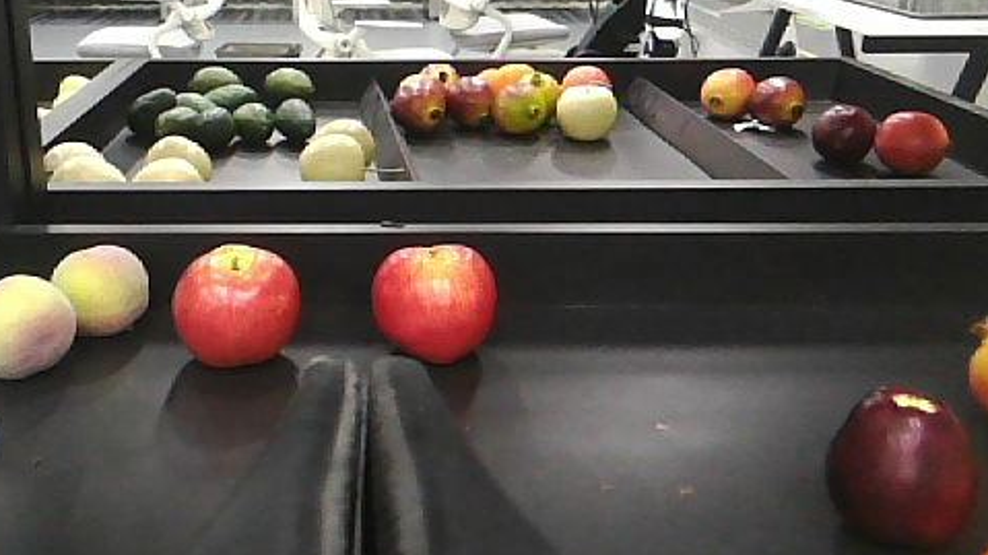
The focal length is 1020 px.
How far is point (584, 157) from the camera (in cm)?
136.4
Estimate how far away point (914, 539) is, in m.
0.56
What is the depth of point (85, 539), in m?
0.59
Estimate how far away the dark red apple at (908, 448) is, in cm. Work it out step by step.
Real span ~ 8.3 cm
Edges: (885, 542), (922, 393)
Span in pixels = sqrt((922 - 885)**2 + (542 - 393)**2) = 154 px
Distance from the camera = focal length * real span / span in pixels = 1020 * 8.3 / 154 = 55.0 cm
